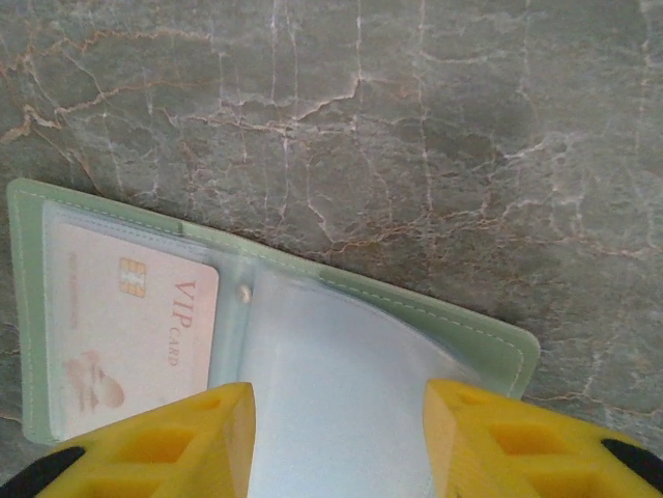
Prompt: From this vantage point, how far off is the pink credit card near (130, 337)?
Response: about 13.9 centimetres

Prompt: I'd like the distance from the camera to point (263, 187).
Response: about 11.2 centimetres

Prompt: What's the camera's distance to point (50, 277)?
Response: about 14.3 centimetres

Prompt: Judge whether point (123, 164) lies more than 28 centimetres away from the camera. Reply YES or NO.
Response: NO

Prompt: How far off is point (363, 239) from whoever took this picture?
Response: about 10.8 centimetres

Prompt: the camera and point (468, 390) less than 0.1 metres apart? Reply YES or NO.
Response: YES

